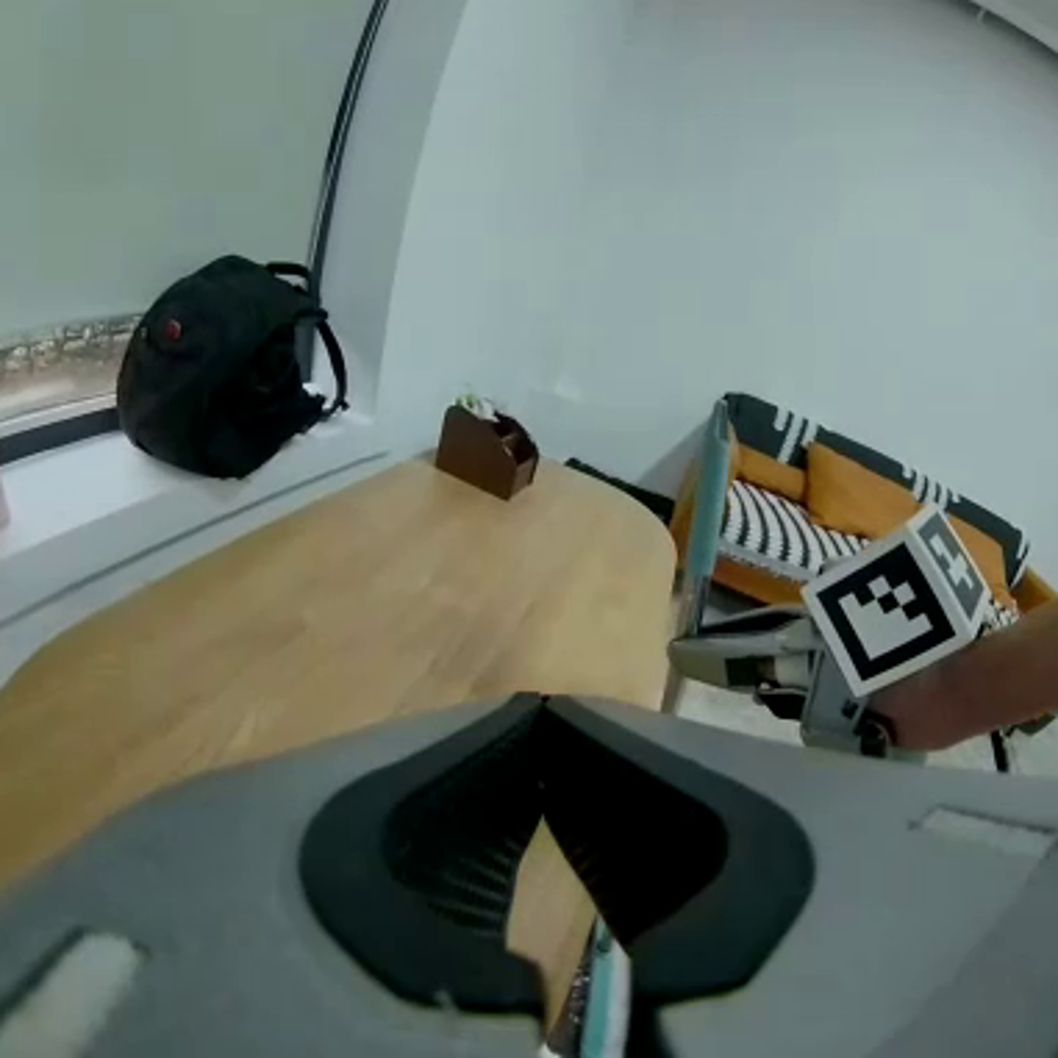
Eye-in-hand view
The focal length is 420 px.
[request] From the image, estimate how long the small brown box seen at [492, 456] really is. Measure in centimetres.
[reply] 17.4 centimetres
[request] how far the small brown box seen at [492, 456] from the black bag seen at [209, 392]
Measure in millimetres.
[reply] 454 millimetres
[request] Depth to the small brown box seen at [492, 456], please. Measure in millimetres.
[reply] 689 millimetres
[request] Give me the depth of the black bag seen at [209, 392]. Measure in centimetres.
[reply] 52.9 centimetres
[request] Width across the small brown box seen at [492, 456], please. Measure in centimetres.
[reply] 11.4 centimetres
